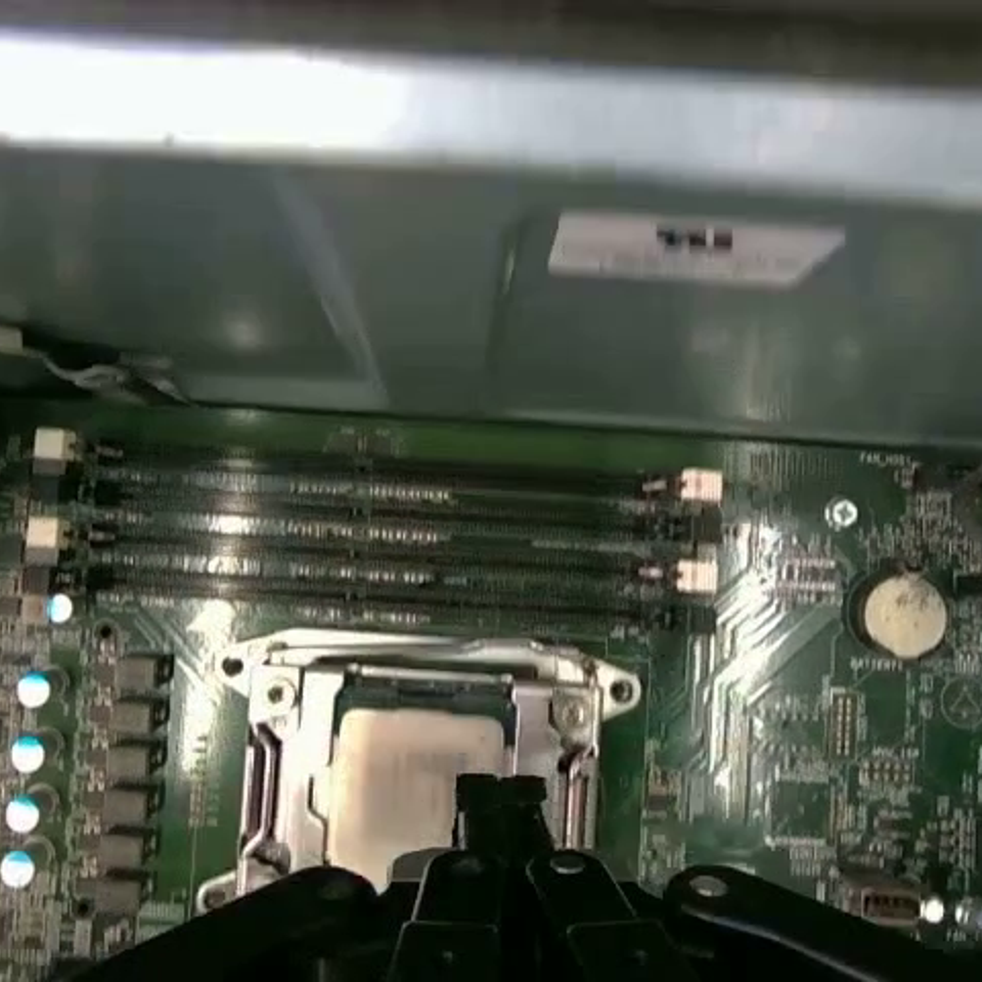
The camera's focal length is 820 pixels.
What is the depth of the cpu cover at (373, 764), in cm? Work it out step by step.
Real span ~ 8.3 cm
Opposite edges: (244, 759), (599, 775)
Apparent span = sqrt((599 - 244)**2 + (775 - 759)**2) = 355 px
Distance from the camera = focal length * real span / apparent span = 820 * 8.3 / 355 = 19.2 cm
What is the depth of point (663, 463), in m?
0.20
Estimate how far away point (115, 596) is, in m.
0.20
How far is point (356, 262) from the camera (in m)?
0.10
